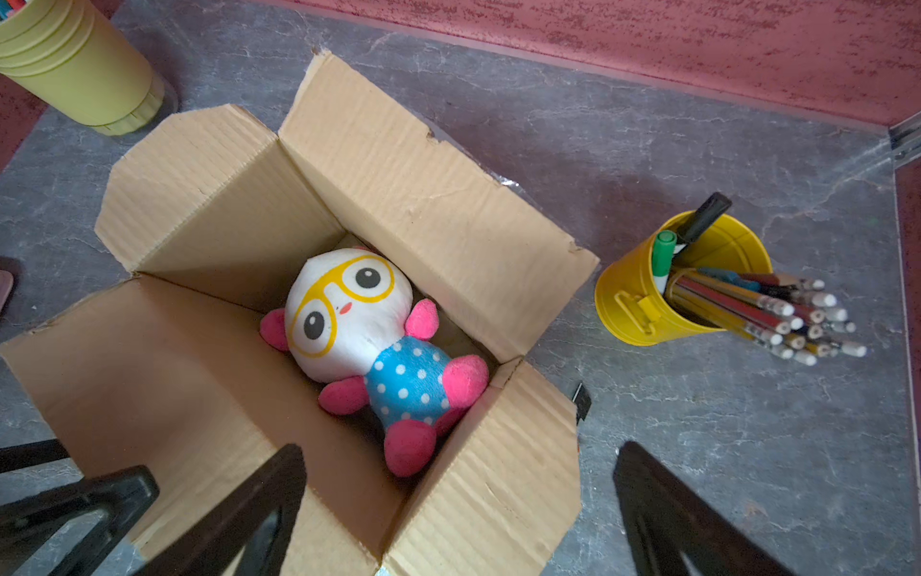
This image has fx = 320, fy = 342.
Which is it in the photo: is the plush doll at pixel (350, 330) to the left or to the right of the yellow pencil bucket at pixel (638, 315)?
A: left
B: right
A

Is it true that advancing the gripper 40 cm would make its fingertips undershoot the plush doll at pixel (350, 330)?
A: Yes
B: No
B

